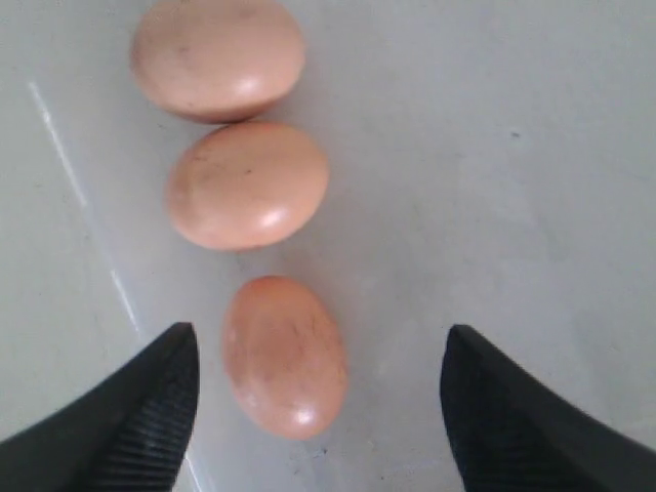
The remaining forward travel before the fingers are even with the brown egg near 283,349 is 4.0 centimeters.
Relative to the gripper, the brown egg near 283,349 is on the left.
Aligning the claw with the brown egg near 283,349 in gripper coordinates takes 1.1 centimeters left and 2.1 centimeters down.
